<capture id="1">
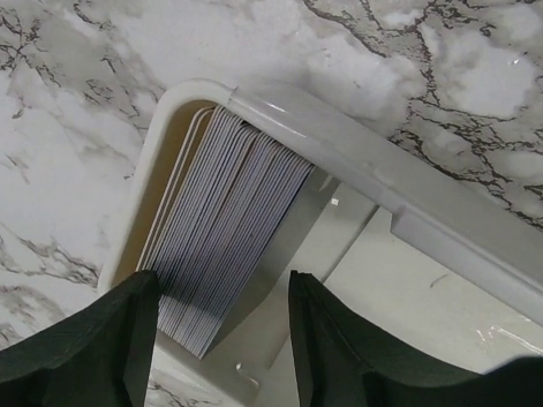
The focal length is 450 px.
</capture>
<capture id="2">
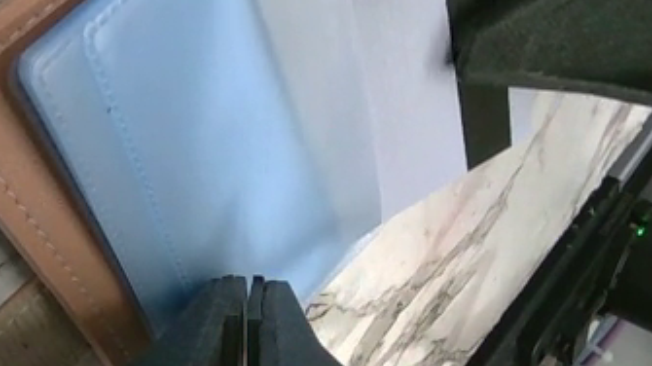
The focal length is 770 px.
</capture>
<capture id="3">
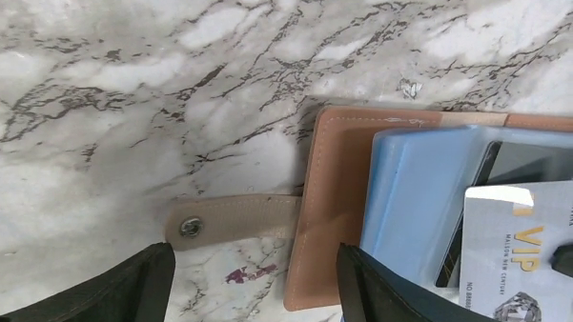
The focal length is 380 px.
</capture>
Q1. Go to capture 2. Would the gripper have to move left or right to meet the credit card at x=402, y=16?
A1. right

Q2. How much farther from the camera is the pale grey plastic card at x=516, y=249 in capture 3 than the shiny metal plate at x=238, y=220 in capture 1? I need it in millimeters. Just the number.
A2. 59

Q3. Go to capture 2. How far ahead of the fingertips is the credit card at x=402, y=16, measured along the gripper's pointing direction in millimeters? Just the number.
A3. 40

